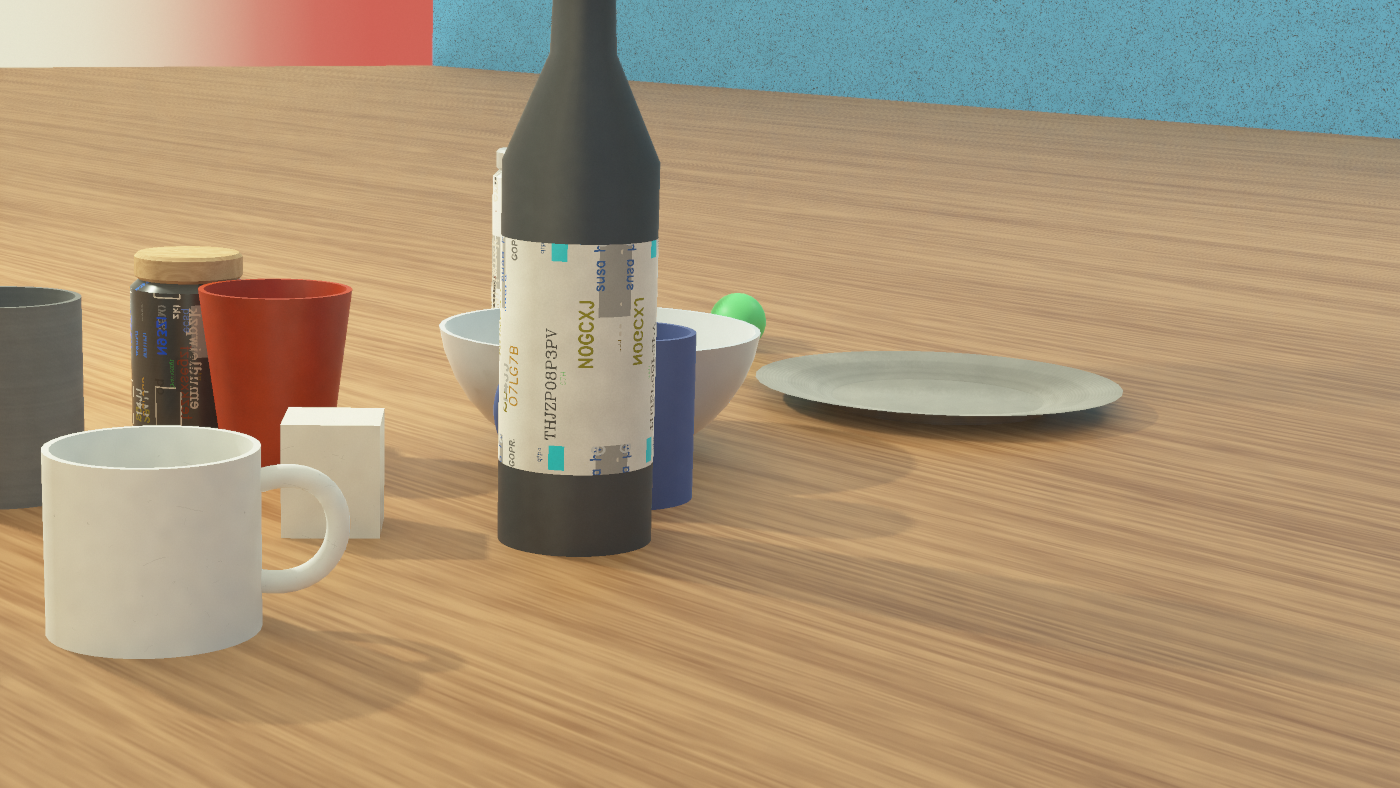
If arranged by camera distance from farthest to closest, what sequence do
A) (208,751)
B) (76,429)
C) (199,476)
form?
(76,429) → (199,476) → (208,751)

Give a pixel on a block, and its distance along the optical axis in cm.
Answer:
(339,457), 107.2 cm

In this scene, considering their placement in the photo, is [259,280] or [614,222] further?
[259,280]

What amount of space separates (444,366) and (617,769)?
82.1cm

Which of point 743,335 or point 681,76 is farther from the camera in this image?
point 681,76

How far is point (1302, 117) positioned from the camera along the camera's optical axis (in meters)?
4.726

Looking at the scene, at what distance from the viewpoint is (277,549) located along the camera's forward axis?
1.055m

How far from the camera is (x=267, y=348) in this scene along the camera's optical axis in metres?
1.199

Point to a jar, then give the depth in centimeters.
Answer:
(174, 333), 125.6 centimeters

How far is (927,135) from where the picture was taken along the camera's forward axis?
4.240 meters

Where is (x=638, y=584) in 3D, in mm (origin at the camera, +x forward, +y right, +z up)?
(1012, -28, -87)

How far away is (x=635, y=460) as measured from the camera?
1063 mm

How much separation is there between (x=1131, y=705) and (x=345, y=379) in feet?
2.542

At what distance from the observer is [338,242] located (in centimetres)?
227.4

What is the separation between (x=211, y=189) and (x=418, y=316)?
1085mm

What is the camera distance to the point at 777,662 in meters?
0.901

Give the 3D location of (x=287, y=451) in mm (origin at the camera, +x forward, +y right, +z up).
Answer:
(1069, -199, -28)

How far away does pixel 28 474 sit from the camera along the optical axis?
3.673 feet

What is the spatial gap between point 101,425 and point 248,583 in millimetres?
461
